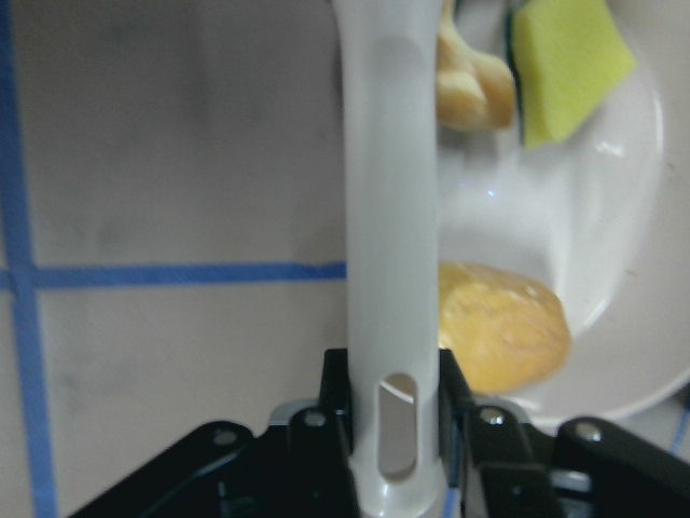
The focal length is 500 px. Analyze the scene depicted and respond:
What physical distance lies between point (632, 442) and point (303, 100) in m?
0.190

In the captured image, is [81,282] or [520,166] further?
[520,166]

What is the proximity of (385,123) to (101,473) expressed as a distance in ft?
0.776

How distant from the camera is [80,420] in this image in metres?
0.242

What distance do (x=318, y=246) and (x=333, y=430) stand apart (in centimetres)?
16.4

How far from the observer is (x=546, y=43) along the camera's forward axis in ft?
0.809

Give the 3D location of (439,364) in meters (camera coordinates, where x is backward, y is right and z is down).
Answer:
(-0.144, 0.024, 0.030)

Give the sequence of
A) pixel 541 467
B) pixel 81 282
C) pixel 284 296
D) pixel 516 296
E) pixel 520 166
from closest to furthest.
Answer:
pixel 541 467
pixel 81 282
pixel 516 296
pixel 284 296
pixel 520 166

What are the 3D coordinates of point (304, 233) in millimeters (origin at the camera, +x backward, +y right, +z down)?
(-258, -25, -12)

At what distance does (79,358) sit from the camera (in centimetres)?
23.3

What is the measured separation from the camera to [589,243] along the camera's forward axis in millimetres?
310

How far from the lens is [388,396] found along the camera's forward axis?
138 mm

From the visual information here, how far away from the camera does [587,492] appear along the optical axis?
10.5 cm

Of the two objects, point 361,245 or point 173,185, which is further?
point 173,185

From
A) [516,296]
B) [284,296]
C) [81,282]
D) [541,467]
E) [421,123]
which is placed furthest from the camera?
[284,296]

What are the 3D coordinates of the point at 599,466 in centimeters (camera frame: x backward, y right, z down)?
(-10.1, 4.9, 4.2)

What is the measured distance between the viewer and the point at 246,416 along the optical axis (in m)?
0.280

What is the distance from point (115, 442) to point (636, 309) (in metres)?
0.296

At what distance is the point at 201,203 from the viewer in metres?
0.232

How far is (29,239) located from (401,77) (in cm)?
17.3

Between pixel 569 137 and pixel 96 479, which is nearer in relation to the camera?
pixel 96 479

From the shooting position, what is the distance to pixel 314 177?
0.818 feet
